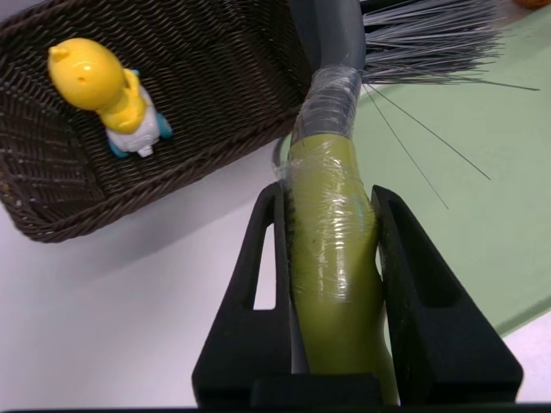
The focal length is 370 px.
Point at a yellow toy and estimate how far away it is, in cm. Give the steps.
Pixel: (99, 86)
Edges: (61, 42), (154, 143)
Span in the image = sqrt((154 - 61)**2 + (143 - 42)**2) = 137 px
Real span ~ 11.0 cm
Distance = focal length * real span / span in the image = 370 * 11.0 / 137 = 29.7 cm
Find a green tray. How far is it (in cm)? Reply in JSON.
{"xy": [507, 236], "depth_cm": 35.9}
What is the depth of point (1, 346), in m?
0.360
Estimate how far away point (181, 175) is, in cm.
28.8
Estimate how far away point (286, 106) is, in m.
0.396
